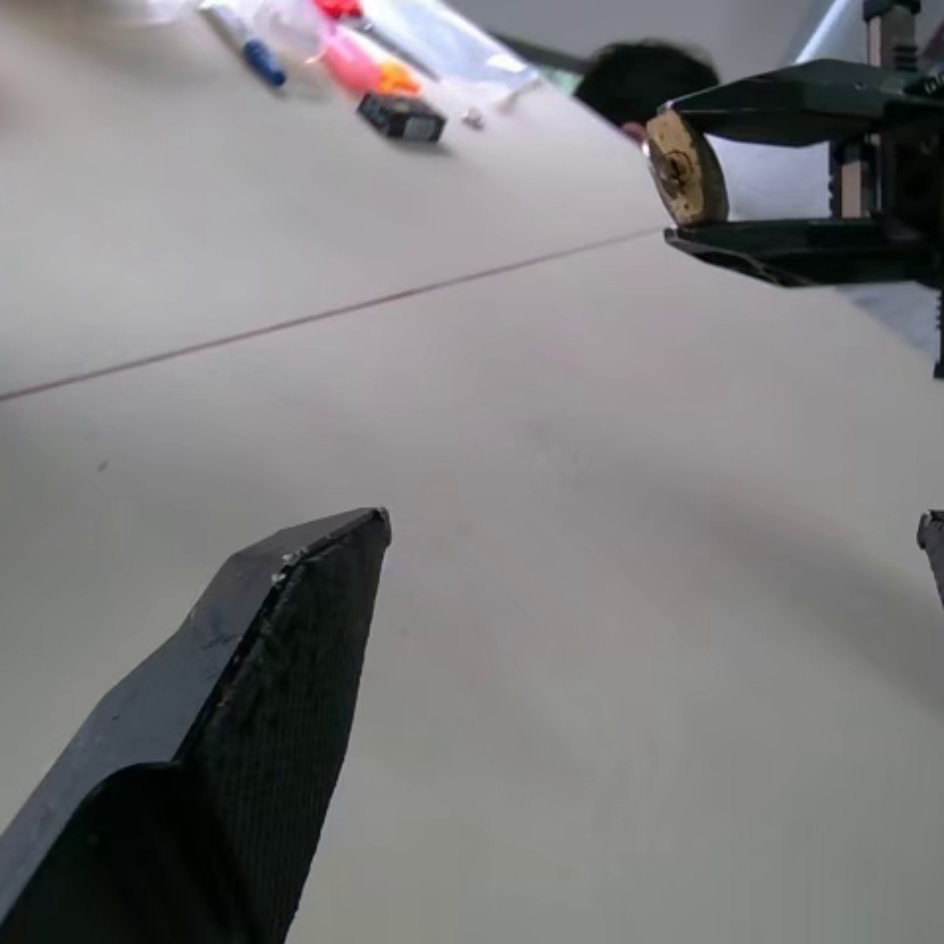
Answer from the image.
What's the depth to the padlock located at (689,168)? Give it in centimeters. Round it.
18 cm
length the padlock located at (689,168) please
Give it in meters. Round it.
0.03 m
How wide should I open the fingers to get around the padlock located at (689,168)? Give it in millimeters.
15 mm
